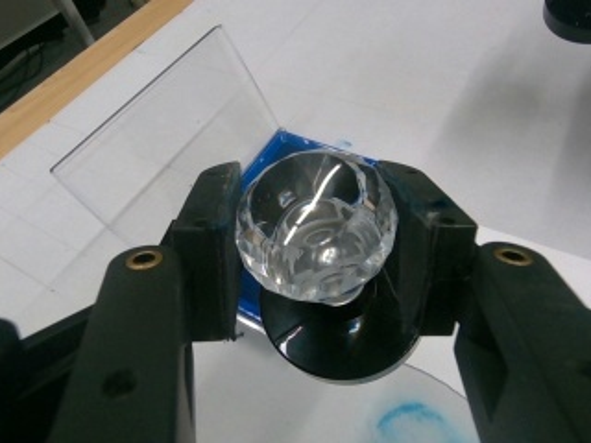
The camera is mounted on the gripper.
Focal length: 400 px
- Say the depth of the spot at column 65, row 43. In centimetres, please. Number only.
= 165.2
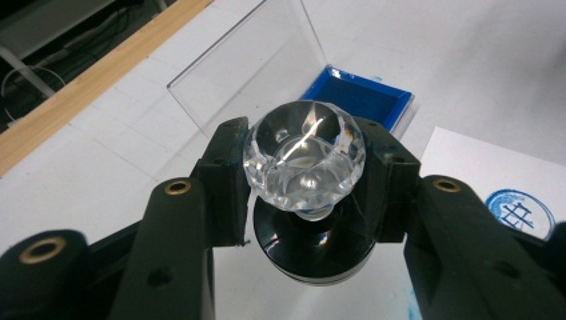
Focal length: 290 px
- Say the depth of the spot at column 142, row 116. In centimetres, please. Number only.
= 30.5
